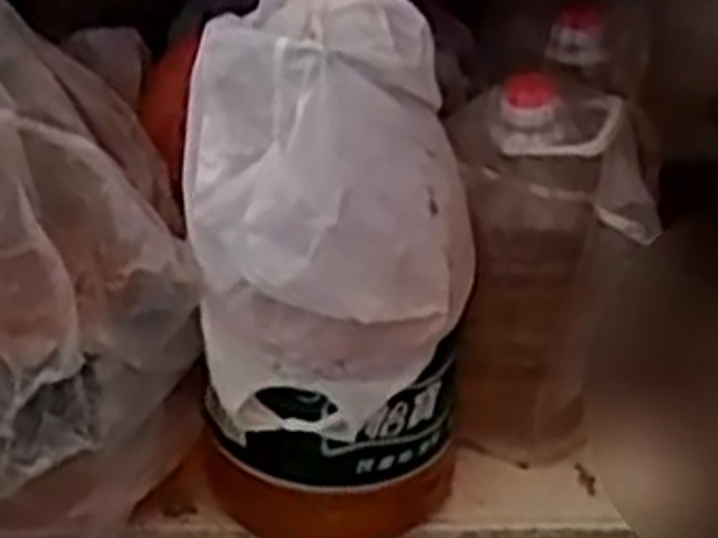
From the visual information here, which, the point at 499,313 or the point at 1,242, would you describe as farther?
the point at 499,313

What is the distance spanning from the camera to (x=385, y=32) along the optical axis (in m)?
0.953

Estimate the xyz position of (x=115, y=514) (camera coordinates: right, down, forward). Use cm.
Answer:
(-20.5, 20.7, 108.7)

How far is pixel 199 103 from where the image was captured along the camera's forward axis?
942 mm

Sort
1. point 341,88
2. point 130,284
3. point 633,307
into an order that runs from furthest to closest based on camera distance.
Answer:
1. point 633,307
2. point 130,284
3. point 341,88

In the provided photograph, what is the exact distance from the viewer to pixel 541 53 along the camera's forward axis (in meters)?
1.291

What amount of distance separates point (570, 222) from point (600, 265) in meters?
0.056

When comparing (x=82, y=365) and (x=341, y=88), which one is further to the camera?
(x=82, y=365)

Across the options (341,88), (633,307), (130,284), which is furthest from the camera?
(633,307)

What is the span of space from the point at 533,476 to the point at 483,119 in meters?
0.334

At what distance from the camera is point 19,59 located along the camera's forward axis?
96.4cm

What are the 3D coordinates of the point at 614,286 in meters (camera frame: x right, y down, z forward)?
(0.226, 0.016, 1.152)

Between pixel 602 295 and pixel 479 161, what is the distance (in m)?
0.166

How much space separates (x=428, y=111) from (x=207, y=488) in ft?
1.303

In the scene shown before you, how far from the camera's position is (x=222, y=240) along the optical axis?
955 mm

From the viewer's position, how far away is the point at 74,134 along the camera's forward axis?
0.969m

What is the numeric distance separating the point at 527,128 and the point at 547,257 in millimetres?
114

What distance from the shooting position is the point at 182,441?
1.134 meters

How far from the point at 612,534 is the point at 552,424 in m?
0.138

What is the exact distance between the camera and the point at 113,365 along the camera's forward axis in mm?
1047

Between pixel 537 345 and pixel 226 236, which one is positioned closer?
pixel 226 236

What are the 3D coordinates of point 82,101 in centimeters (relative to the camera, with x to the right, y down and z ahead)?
(-21.6, -13.0, 102.6)

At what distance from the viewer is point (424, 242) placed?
3.213ft
